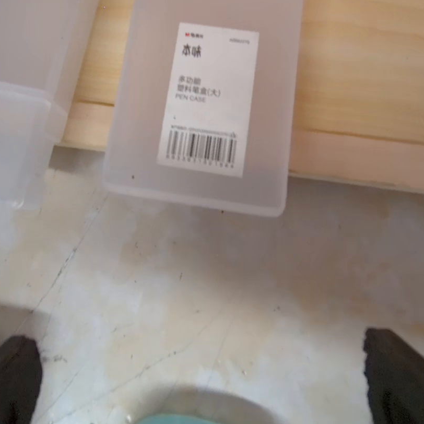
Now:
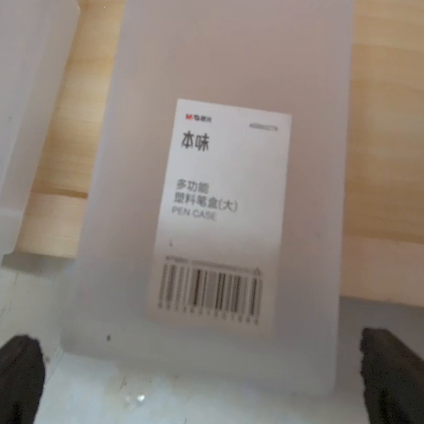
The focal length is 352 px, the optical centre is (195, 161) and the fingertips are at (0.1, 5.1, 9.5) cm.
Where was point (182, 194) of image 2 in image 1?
[182, 86]
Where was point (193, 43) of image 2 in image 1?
out of view
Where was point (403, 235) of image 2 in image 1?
[346, 132]
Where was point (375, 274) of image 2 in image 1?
[323, 158]
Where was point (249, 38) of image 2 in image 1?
out of view
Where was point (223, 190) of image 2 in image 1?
[210, 83]
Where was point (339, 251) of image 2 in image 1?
[290, 125]
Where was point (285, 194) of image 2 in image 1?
[254, 86]
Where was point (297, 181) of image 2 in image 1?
[262, 78]
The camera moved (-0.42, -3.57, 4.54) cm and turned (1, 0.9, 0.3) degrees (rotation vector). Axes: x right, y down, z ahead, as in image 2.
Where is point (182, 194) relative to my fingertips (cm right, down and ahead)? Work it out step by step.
Match in image 1: (182, 86)
Lens distortion: small, but non-square pixels can throw off triangulation
Estimated depth ≈ 10.1 cm
Right of the camera = (x − centre x) × depth / focal length = (182 − 195) × 10.1 / 352 = -0.4 cm
Down from the camera = (y − centre y) × depth / focal length = (194 − 161) × 10.1 / 352 = 0.9 cm
Offset = (right, down, depth) − fingertips = (-0.4, 0.9, 10.1) − (0.1, 5.1, 9.5) = (-0.5, -4.2, 0.6) cm
Between the fingers? no
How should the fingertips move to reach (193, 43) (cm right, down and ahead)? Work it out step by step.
Match in image 1: out of view, so can't triangulate
Estimated depth ≈ 11.5 cm
Right of the camera ≈ -0.1 cm
Down from the camera ≈ -3.6 cm
Offset = (right, down, depth) − fingertips = (-0.1, -3.6, 11.5) − (0.1, 5.1, 9.5) = (-0.2, -8.7, 2.0) cm
Between the fingers? no
